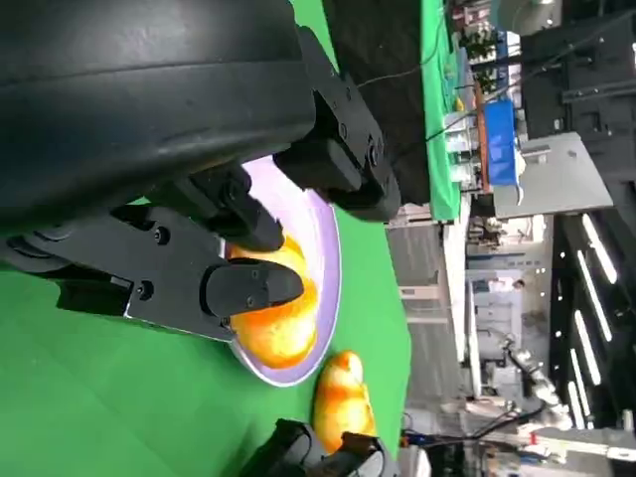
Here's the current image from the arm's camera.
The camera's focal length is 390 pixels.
more distant of the spot at pixel column 579, row 259 / the spot at pixel column 503, row 158: the spot at pixel column 579, row 259
extra camera distance the spot at pixel column 514, row 442 compared to the spot at pixel column 397, row 79: 1491 millimeters
the spot at pixel column 164, row 446 distance from viewpoint: 208 millimeters
line length the spot at pixel column 579, row 259 to the spot at pixel column 164, row 446: 5182 millimeters
